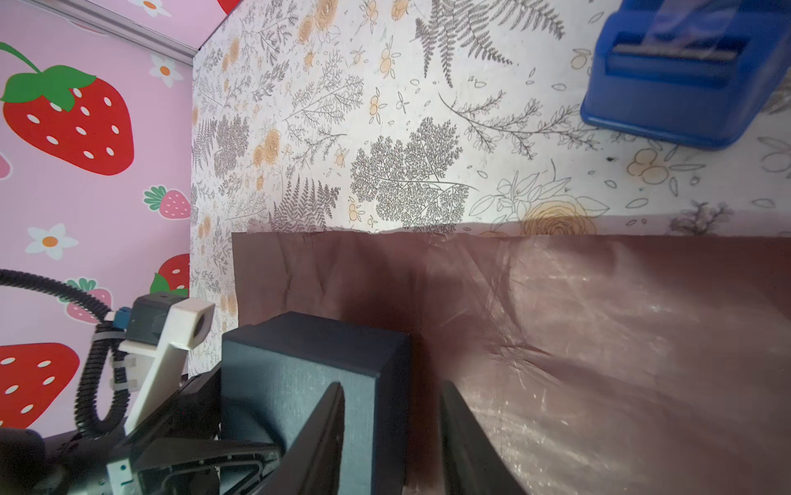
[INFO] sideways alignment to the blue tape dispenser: right: 0.095 m
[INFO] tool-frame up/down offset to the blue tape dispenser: up: 0.096 m
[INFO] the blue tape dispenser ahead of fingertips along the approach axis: 0.038 m
